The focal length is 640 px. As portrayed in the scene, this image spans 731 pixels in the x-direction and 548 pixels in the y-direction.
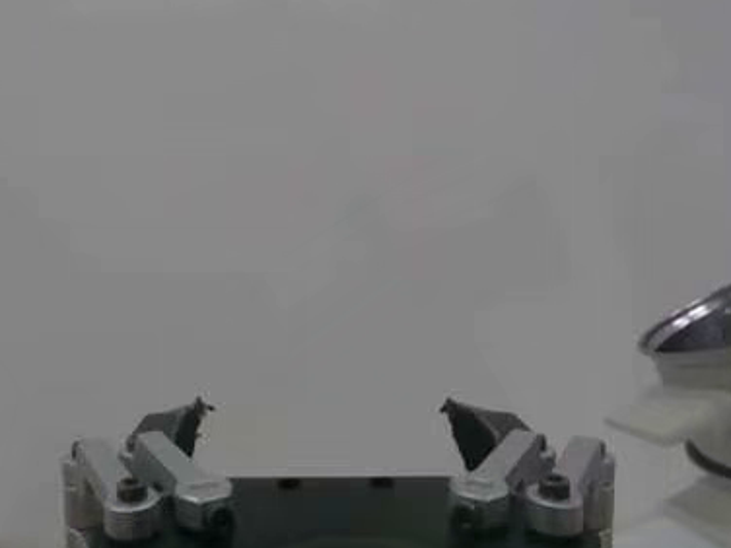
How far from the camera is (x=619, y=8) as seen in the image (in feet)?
2.48

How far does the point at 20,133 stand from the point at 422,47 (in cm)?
46.3

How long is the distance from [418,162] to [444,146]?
33mm

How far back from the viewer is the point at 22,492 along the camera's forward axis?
0.66 metres

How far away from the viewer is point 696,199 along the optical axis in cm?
75.5

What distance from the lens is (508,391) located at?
28.22 inches

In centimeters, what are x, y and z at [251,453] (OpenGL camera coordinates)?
(-12.5, -19.4, -68.4)

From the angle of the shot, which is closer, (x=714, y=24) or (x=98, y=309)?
(x=98, y=309)

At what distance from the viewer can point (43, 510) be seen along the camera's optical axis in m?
0.66

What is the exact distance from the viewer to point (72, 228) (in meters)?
0.68

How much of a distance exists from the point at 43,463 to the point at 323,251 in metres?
0.39

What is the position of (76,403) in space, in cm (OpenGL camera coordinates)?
(-31.7, -14.2, -67.0)

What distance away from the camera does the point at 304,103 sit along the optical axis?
703mm

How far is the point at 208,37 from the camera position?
69.6 centimetres

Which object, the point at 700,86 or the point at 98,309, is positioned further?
the point at 700,86

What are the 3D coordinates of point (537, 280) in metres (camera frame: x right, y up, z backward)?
(0.186, -0.007, -0.729)

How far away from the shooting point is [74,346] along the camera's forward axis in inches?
26.49

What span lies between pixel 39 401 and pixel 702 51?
0.84 meters

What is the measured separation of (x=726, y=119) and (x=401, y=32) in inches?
14.89

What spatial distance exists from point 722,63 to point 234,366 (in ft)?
2.12
